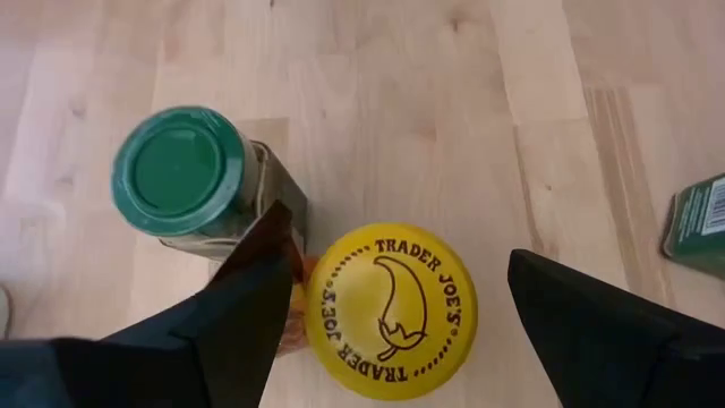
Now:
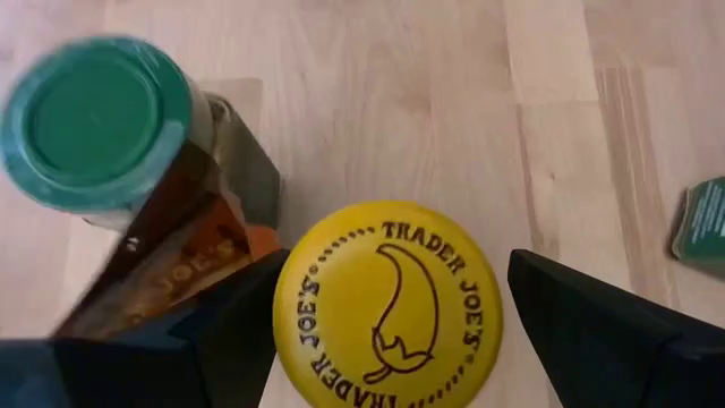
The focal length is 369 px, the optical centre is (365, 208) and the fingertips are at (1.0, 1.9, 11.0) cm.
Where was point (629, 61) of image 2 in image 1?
[614, 81]
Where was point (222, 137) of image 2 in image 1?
[264, 174]
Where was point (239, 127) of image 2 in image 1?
[275, 164]
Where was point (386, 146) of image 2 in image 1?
[399, 168]
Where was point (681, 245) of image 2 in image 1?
[671, 245]
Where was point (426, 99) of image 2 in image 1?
[431, 125]
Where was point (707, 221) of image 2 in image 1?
[691, 222]
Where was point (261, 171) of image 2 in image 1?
[293, 199]
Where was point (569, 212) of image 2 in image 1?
[565, 218]
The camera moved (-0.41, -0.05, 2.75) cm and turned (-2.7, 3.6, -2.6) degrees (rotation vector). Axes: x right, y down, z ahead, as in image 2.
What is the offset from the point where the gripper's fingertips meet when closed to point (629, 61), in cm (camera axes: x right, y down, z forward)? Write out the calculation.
Same point in image 1: (614, 81)
Lens distortion: small
Without the rotation = (614, 81) rotated by (2.7, -3.6, 2.6) degrees = (591, 77)
Shift in x = 591 - 629 = -38 px
Pixels from centre = 591 - 365 = 226 px
Depth = (focal length · move right - pixels from centre · move ahead) / shift = (369 · (-0.41) - 226 · 2.75) / (-38) = (-151.29 - 621.5) / (-38) = -772.79 / (-38) = 20.3 cm
Right of the camera ≈ 14.7 cm
Down from the camera ≈ -8.2 cm
Offset = (right, down, depth) - fingertips = (14.7, -8.2, 20.3) - (1.0, 1.9, 11.0) = (13.7, -10.1, 9.3) cm
Between the fingers? no
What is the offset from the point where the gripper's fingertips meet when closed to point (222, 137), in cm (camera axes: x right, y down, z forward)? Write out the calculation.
Same point in image 1: (264, 174)
Lens distortion: small
Without the rotation = (264, 174) rotated by (2.7, -3.6, 2.6) degrees = (240, 150)
Shift in x = 240 - 222 = 18 px
Pixels from centre = 240 - 365 = -125 px
Depth = (focal length · move right - pixels from centre · move ahead) / shift = (369 · (-0.41) - (-125) · 2.75) / 18 = (-151.29 - (-343.75)) / 18 = 192.46 / 18 = 10.7 cm
Right of the camera = (x - centre x) · depth / focal length = (222 - 365) · 10.7 / 369 = -4.1 cm
Down from the camera = (y - centre y) · depth / focal length = (137 - 208) · 10.7 / 369 = -2.1 cm
Offset = (right, down, depth) - fingertips = (-4.1, -2.1, 10.7) - (1.0, 1.9, 11.0) = (-5.1, -4.0, -0.3) cm
Between the fingers? no
